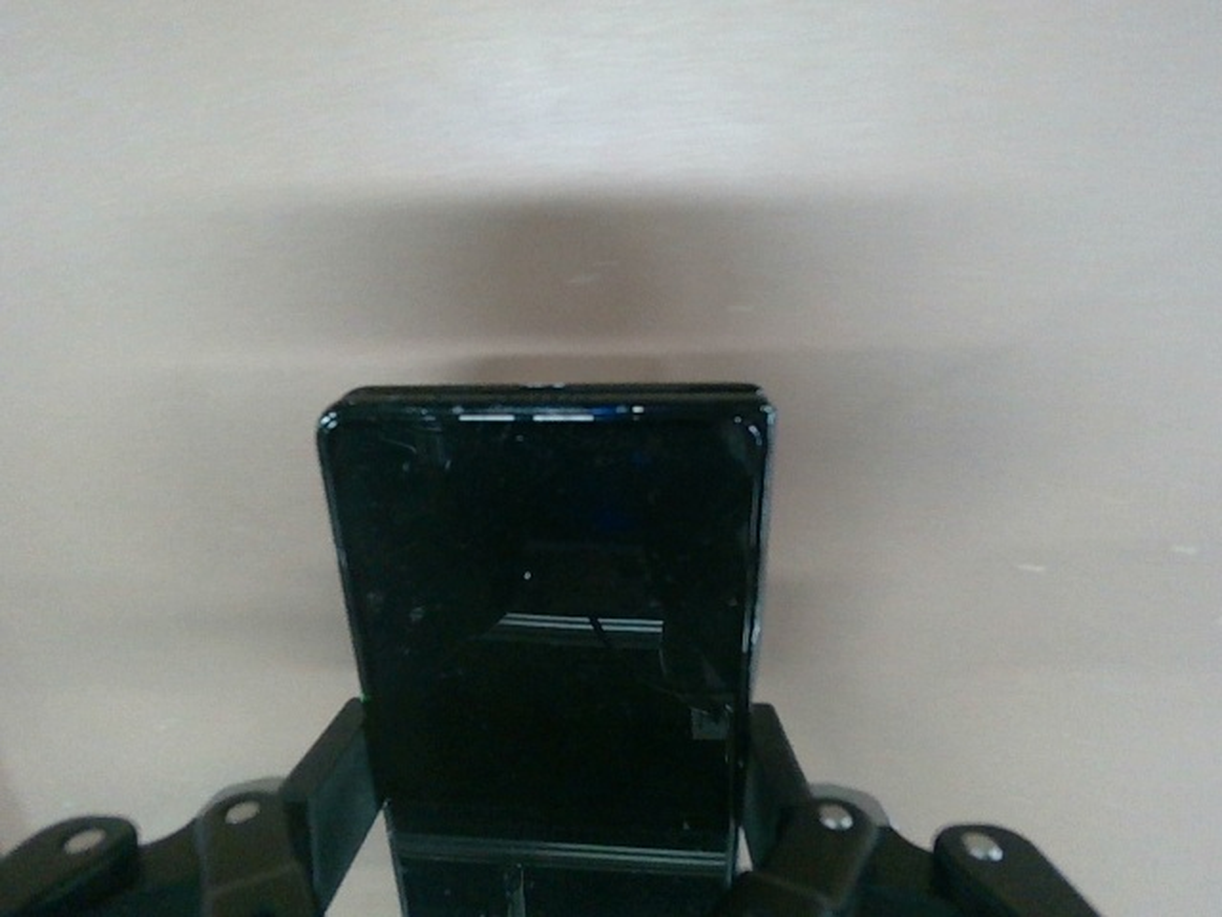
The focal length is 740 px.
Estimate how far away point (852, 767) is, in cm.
21.1
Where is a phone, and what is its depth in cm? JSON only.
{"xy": [548, 545], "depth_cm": 12.3}
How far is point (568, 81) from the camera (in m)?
0.151
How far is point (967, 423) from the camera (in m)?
0.175
